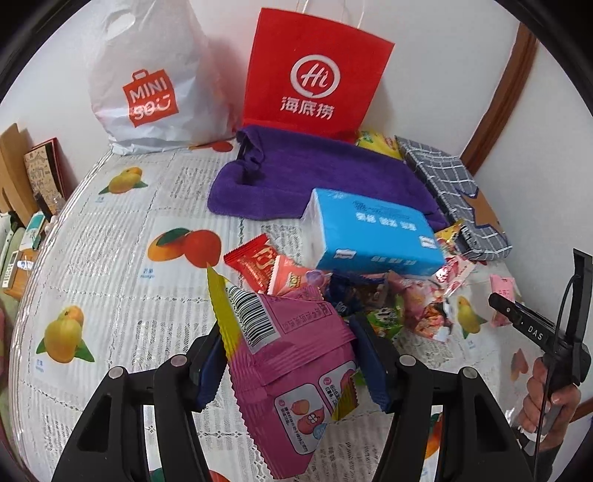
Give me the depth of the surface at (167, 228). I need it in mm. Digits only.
232

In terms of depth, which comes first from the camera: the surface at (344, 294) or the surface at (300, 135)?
surface at (344, 294)

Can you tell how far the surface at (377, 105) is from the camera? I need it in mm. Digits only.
433

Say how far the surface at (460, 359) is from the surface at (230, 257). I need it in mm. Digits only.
289

